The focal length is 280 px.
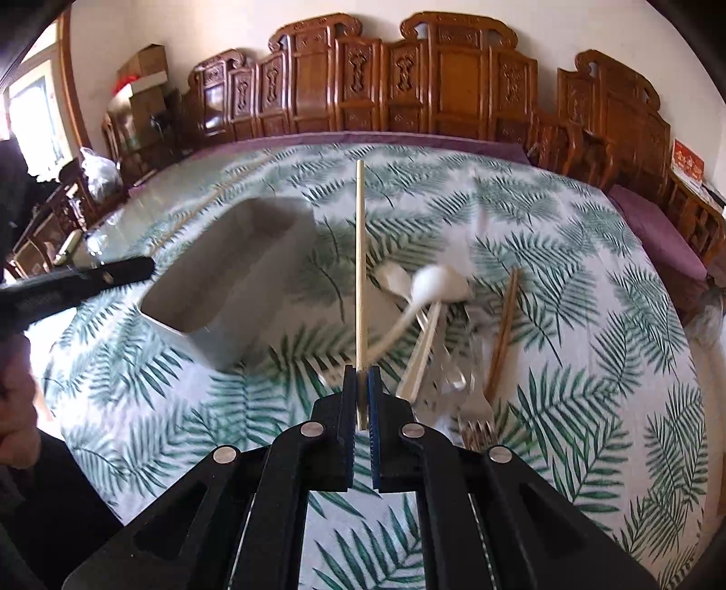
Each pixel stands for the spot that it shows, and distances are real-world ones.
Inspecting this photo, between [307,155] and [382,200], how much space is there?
1.029ft

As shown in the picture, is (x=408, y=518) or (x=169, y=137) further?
(x=169, y=137)

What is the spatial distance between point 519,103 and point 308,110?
99.4cm

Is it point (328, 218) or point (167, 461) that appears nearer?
point (167, 461)

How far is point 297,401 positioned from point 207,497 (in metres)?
0.155

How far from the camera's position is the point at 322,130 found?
46.39 inches

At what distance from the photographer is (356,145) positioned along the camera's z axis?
0.595m

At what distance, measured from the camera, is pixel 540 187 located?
42.8 centimetres

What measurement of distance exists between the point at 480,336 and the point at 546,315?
82 millimetres

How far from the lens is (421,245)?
31.5 centimetres

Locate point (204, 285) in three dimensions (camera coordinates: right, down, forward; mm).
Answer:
(-189, -25, 299)

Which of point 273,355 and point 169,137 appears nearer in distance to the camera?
point 273,355

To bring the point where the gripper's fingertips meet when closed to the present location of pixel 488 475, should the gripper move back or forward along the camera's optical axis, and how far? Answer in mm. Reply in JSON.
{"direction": "back", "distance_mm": 68}

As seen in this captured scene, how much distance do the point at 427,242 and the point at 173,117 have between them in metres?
2.049

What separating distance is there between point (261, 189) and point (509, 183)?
467 mm

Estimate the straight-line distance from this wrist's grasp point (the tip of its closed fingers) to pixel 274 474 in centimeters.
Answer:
7.4

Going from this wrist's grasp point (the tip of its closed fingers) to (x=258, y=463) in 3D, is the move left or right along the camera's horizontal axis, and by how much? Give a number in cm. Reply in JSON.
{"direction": "left", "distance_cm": 3.2}

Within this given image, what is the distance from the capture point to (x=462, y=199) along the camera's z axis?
15.22 inches

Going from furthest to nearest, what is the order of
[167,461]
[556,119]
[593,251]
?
[556,119] > [593,251] > [167,461]

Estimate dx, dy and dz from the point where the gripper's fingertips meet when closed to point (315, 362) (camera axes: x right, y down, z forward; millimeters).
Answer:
(-39, 10, 95)

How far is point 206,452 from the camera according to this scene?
0.172m

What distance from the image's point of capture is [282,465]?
0.063 m

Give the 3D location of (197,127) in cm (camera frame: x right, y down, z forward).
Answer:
(-108.7, -118.6, 133.7)

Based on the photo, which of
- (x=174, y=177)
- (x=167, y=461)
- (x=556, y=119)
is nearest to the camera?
(x=167, y=461)

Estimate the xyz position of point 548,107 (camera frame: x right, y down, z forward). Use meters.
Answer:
(0.803, -0.852, 0.759)

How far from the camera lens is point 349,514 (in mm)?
144

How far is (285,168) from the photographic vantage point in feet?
1.757
